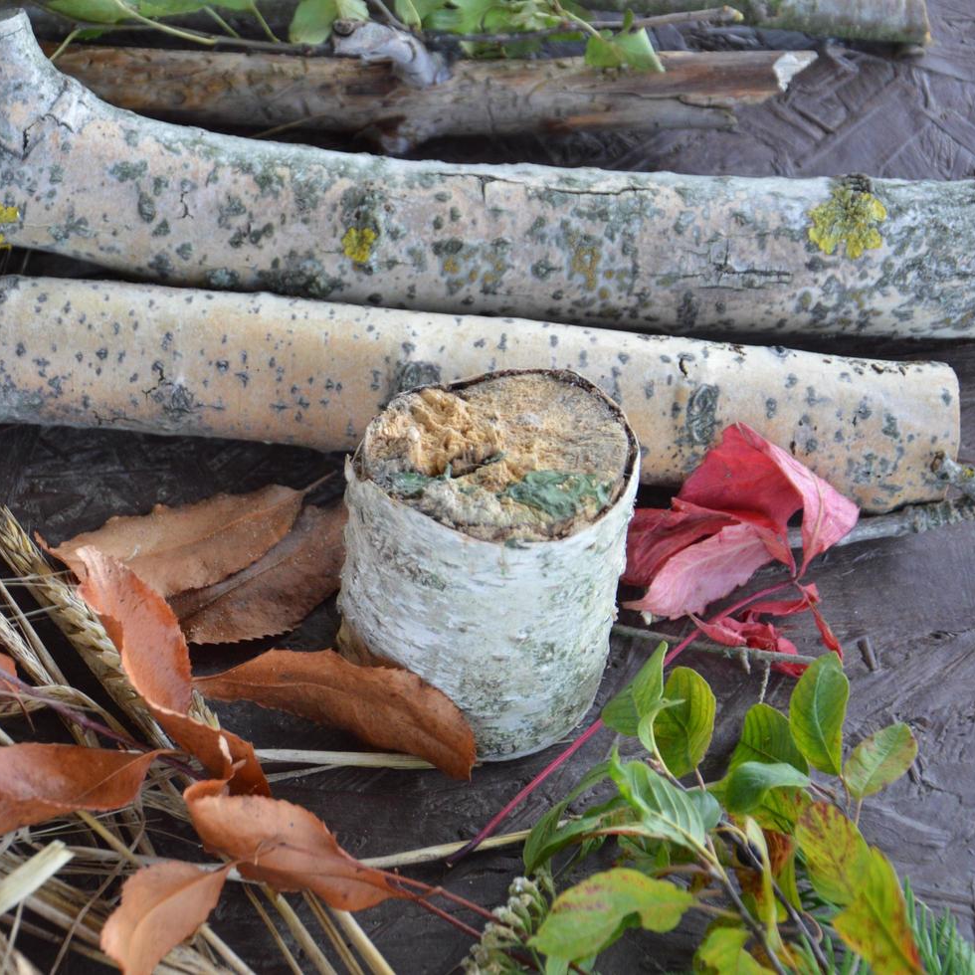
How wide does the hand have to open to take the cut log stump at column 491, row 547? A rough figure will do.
2 inches

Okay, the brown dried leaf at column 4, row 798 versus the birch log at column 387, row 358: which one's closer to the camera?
The brown dried leaf

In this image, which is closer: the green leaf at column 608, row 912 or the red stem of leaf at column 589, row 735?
The green leaf

